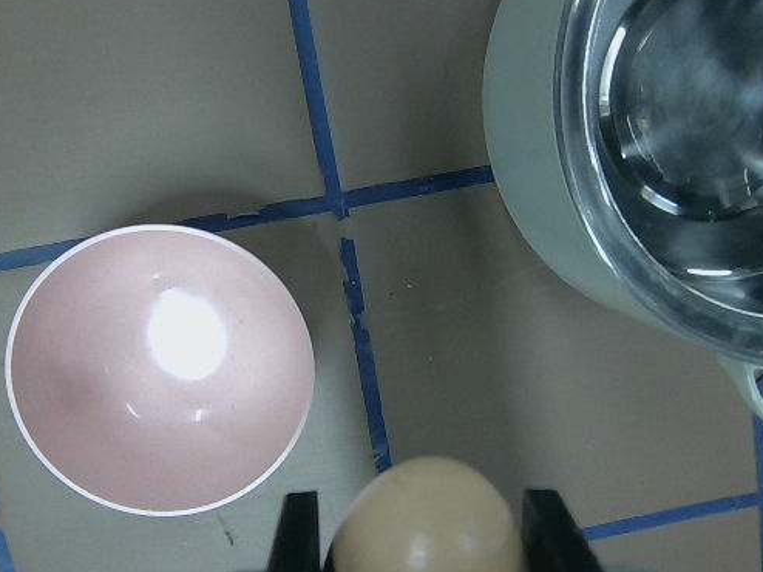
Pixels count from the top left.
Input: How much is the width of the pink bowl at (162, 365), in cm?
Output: Around 14.9 cm.
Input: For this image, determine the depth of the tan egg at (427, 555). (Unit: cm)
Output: Around 13.5 cm.
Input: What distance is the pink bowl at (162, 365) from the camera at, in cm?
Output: Around 40.9 cm.
